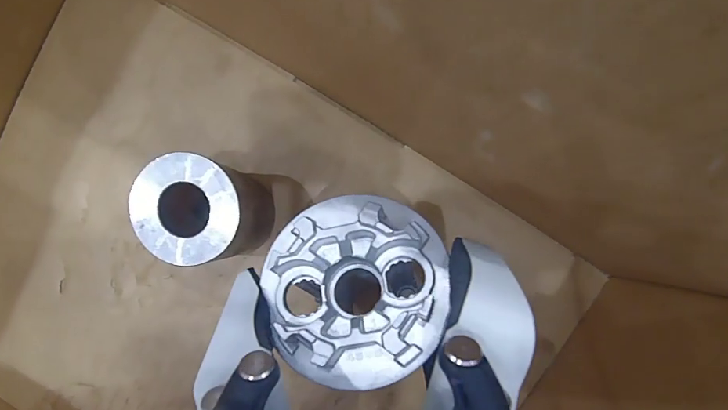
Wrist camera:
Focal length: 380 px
true width of the slotted disc: 5.4 cm.
the upright tube z-depth: 13.7 cm.
distance camera to the slotted disc: 11.1 cm.
